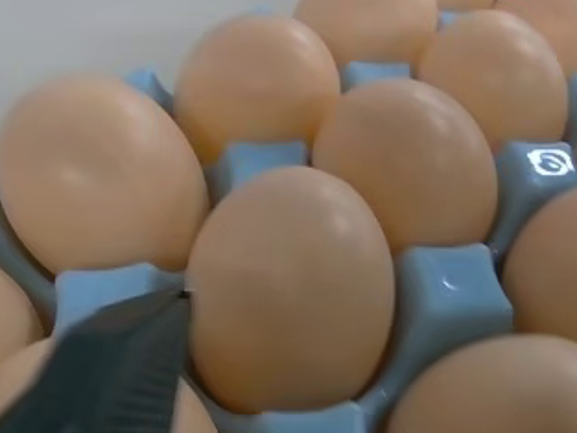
Find the real distance, not the image one, between the point at x=159, y=384 and the tan egg at pixel x=292, y=288. (Unit: mm) Return JSON.

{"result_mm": 38}

How far is the tan egg at pixel x=292, y=288 from me, looking through this camera (mm)? Return JSON.

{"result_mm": 120}

Given 300 millimetres, is the point at x=563, y=351 nearer the camera than that? Return JSON.

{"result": true}

